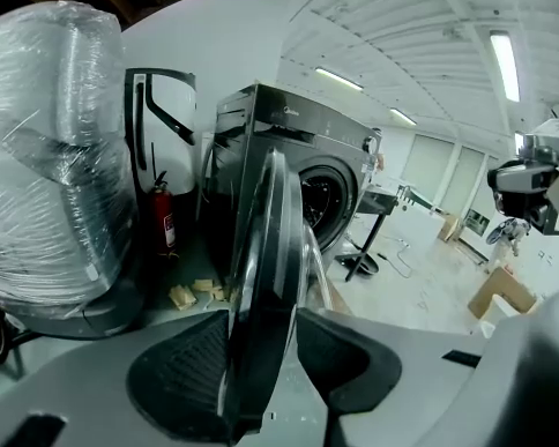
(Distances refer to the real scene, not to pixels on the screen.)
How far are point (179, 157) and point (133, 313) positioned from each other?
913 millimetres

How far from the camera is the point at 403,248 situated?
243.6cm

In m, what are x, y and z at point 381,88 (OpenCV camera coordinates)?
(2.490, -3.180, 3.278)

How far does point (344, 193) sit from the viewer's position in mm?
704

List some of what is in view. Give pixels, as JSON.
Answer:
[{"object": "open door", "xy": [262, 221]}]

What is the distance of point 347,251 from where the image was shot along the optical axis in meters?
1.313

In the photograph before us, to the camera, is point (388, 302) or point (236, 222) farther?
point (388, 302)

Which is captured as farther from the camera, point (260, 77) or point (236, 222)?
point (260, 77)

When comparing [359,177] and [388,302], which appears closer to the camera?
[359,177]

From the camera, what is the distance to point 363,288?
4.862ft

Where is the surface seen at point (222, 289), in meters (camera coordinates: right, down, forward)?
(-0.275, 0.324, 0.788)

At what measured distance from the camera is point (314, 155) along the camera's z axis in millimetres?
520

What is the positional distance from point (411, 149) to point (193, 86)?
624.0cm

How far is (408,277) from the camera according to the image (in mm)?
1805

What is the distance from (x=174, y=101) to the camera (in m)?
0.806

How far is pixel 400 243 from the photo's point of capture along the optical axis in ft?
8.472

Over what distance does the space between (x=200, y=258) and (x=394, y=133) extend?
6.738 m

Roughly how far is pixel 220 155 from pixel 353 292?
145.5 cm
